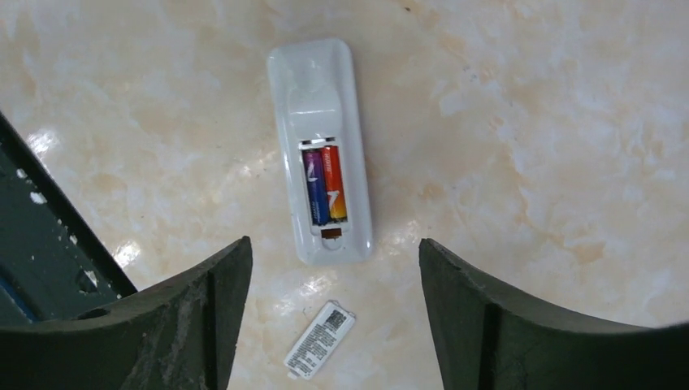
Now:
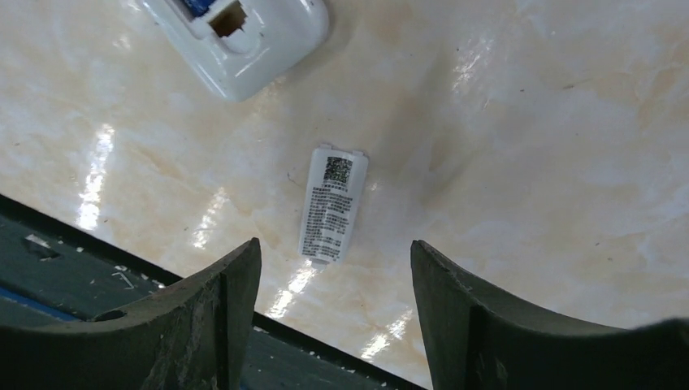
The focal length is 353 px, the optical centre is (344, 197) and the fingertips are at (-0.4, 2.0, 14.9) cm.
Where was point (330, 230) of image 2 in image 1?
[312, 354]
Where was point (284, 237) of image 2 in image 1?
[277, 346]
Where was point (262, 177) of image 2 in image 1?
[286, 303]
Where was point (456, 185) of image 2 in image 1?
[396, 354]
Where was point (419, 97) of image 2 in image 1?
[397, 300]
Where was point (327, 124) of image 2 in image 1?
[342, 292]
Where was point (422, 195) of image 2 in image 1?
[375, 353]
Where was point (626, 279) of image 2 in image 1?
out of view
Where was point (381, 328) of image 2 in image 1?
out of view
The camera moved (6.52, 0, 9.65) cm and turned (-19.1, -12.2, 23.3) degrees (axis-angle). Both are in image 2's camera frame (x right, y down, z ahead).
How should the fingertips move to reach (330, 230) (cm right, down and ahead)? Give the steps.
Same point in image 1: (312, 354)
Lens distortion: small
Without the rotation = (312, 354) rotated by (19.1, 12.2, -23.3) degrees = (424, 216)
Shift in x = 424 - 330 = 94 px
Pixels from centre = 424 - 344 = 80 px
Depth = (focal length * move right - pixels from centre * move ahead) / shift = (353 * 6.52 - 80 * 9.65) / 94 = (2301.56 - 772) / 94 = 1529.56 / 94 = 16.3 cm
Right of the camera = (x - centre x) * depth / focal length = (330 - 344) * 16.3 / 353 = -0.6 cm
Down from the camera = (y - centre y) * depth / focal length = (230 - 197) * 16.3 / 353 = 1.5 cm
Offset = (right, down, depth) - fingertips = (-0.6, 1.5, 16.3) - (-0.4, 2.0, 14.9) = (-0.2, -0.5, 1.4) cm
Would closing now pinch that exact spot? maybe
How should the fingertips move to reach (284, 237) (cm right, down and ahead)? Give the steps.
Same point in image 1: (277, 346)
Lens distortion: small
Without the rotation = (277, 346) rotated by (19.1, 12.2, -23.3) degrees = (390, 221)
Shift in x = 390 - 284 = 106 px
Pixels from centre = 390 - 344 = 46 px
Depth = (focal length * move right - pixels from centre * move ahead) / shift = (353 * 6.52 - 46 * 9.65) / 106 = (2301.56 - 443.9) / 106 = 1857.66 / 106 = 17.5 cm
Right of the camera = (x - centre x) * depth / focal length = (284 - 344) * 17.5 / 353 = -3.0 cm
Down from the camera = (y - centre y) * depth / focal length = (237 - 197) * 17.5 / 353 = 2.0 cm
Offset = (right, down, depth) - fingertips = (-3.0, 2.0, 17.5) - (-0.4, 2.0, 14.9) = (-2.6, 0.0, 2.6) cm
Would closing now pinch that exact spot? no
